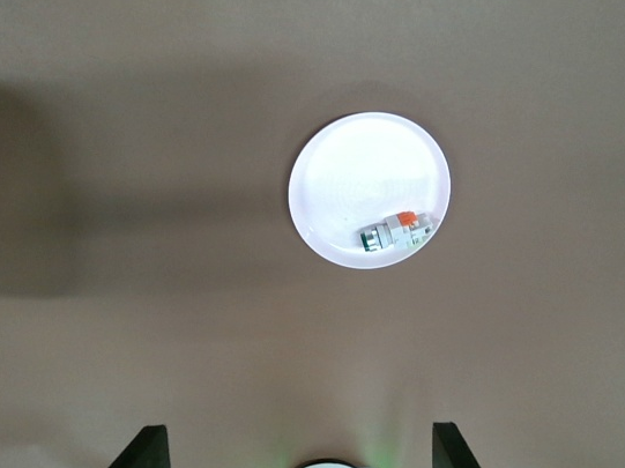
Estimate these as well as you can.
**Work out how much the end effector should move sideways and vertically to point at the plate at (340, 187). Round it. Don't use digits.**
right three centimetres and up eleven centimetres

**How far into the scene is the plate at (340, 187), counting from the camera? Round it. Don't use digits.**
fifty-one centimetres

